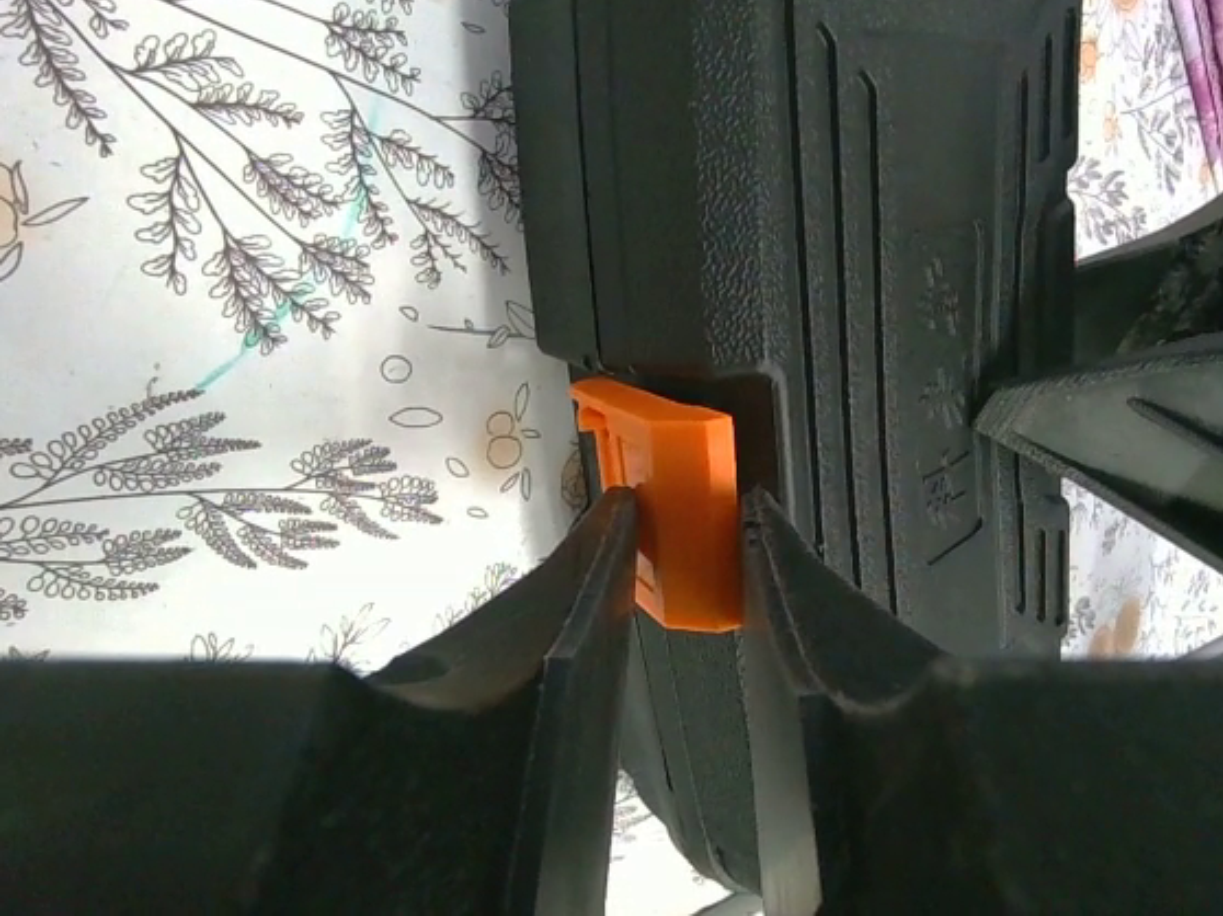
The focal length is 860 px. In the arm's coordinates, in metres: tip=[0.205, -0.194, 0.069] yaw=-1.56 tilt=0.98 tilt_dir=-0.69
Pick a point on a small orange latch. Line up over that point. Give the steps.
Small orange latch: at (669, 450)
Going straight down, the gripper lands at: (500, 447)
Offset right in the picture ≈ -0.010 m, ignoring height (the point only appears right of the landing spot because of the viewpoint)
Offset up in the picture ≈ 0.013 m
Picture right, in the arm's axes = (cos(yaw), sin(yaw)) = (cos(-1.56), sin(-1.56)) = (0.011, -1.000)
Picture up, in the arm's axes = (-sin(yaw), cos(yaw)) = (1.000, 0.011)
Move = offset right × picture right + offset up × picture up = -0.010 × (0.011, -1.000) + 0.013 × (1.000, 0.011) = (0.013, 0.010) m
Target = tip + move = (0.205, -0.194) + (0.013, 0.010) = (0.218, -0.184) m
Length of the move = √(0.013² + 0.010²) = 0.016 m
Lined up already (within 0.02 m)? 0.016 < 0.02, so yes
